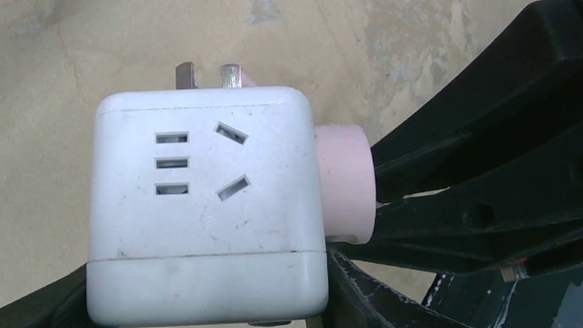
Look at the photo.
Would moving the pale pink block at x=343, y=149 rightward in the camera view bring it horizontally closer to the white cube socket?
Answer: no
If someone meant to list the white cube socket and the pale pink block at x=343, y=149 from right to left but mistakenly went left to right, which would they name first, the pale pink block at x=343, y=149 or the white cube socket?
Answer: the white cube socket
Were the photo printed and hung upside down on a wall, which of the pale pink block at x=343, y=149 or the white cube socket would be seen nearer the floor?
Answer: the pale pink block
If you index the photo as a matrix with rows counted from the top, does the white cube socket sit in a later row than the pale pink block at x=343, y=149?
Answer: yes
